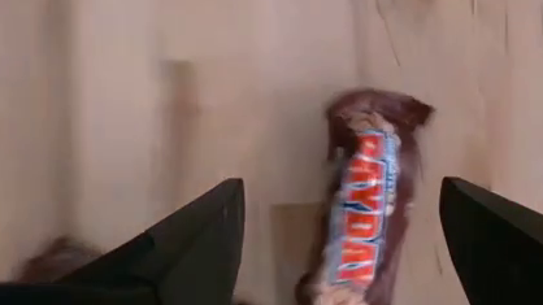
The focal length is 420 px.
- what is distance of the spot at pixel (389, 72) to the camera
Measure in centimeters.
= 16.6
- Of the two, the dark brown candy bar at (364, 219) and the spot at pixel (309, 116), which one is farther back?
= spot at pixel (309, 116)
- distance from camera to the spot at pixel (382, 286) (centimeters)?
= 15.1
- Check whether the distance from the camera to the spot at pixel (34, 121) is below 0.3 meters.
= yes
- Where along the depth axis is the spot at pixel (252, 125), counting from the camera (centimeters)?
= 17.8
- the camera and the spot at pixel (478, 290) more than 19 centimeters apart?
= no
